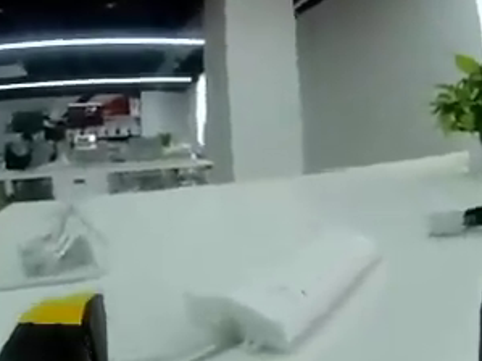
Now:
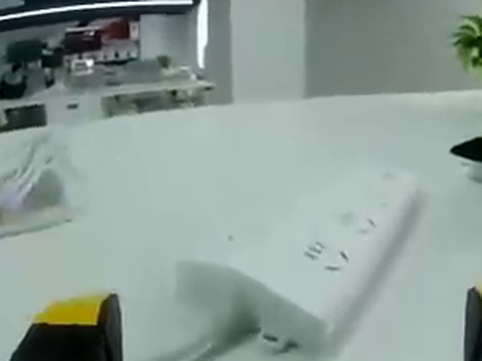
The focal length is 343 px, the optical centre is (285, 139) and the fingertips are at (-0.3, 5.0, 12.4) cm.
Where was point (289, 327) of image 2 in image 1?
[262, 335]
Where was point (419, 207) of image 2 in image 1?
[381, 260]
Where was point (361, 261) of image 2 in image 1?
[324, 293]
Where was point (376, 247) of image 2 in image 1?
[337, 285]
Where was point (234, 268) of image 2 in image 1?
[227, 296]
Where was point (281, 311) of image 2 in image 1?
[258, 325]
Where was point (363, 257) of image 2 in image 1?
[325, 290]
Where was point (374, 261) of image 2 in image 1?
[335, 294]
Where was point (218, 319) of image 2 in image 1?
[213, 333]
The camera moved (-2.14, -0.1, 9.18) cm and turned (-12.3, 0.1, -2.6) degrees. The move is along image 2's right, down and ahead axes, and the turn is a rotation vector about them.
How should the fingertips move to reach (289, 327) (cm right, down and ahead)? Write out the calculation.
In image 1: (262, 335)
Lens distortion: too large to triangulate
Depth ≈ 14.2 cm
Right of the camera ≈ 0.2 cm
Down from the camera ≈ 8.8 cm
Offset = (right, down, depth) - fingertips = (0.2, 8.8, 14.2) - (-0.3, 5.0, 12.4) = (0.5, 3.8, 1.8) cm
If I closed now, would that point be between the fingertips? no
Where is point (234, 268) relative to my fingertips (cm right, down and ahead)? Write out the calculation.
In image 1: (227, 296)
Lens distortion: too large to triangulate
Depth ≈ 16.0 cm
Right of the camera ≈ -2.5 cm
Down from the camera ≈ 6.4 cm
Offset = (right, down, depth) - fingertips = (-2.5, 6.4, 16.0) - (-0.3, 5.0, 12.4) = (-2.2, 1.4, 3.6) cm
If I closed now, would that point be between the fingertips? no
